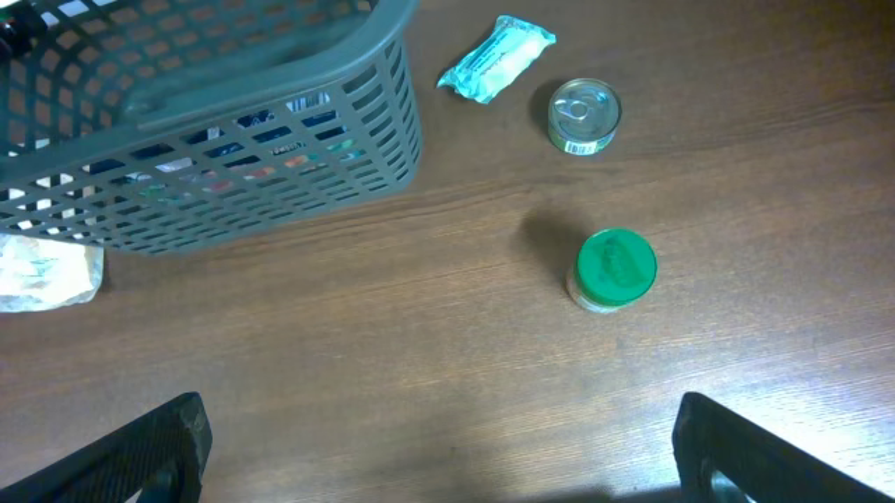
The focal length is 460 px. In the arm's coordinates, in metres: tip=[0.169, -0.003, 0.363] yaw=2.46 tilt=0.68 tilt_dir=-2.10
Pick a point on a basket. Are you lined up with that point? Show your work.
Basket: pixel (210, 120)
Where the gripper would land, going straight down: (491, 374)
Gap right in the picture ≈ -0.143 m
Gap up in the picture ≈ 0.139 m
Picture right, in the arm's axes = (cos(yaw), sin(yaw)) = (cos(2.46), sin(2.46)) = (-0.777, 0.630)
Picture up, in the arm's axes = (-sin(yaw), cos(yaw)) = (-0.630, -0.777)
Move = gap right * picture right + gap up * picture up = -0.143 * (-0.777, 0.630) + 0.139 * (-0.630, -0.777) = (0.024, -0.198) m
Target = tip + move = (0.169, -0.003) + (0.024, -0.198) = (0.193, -0.201) m
Distance to move = sqrt(0.024^2 + (-0.198)^2) = 0.199 m
Lined up (within 0.02 m)? 0.199 >= 0.02, so no
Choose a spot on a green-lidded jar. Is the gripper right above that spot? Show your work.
Green-lidded jar: pixel (613, 271)
Where the gripper would land, going straight down: (491, 374)
Gap right in the picture ≈ 0.107 m
Gap up in the picture ≈ 0.088 m
Picture right, in the arm's axes = (cos(yaw), sin(yaw)) = (cos(2.46), sin(2.46)) = (-0.777, 0.630)
Picture up, in the arm's axes = (-sin(yaw), cos(yaw)) = (-0.630, -0.777)
Move = gap right * picture right + gap up * picture up = 0.107 * (-0.777, 0.630) + 0.088 * (-0.630, -0.777) = (-0.139, -0.001) m
Target = tip + move = (0.169, -0.003) + (-0.139, -0.001) = (0.030, -0.004) m
Distance to move = sqrt((-0.139)^2 + (-0.001)^2) = 0.139 m
Lined up (within 0.02 m)? 0.139 >= 0.02, so no
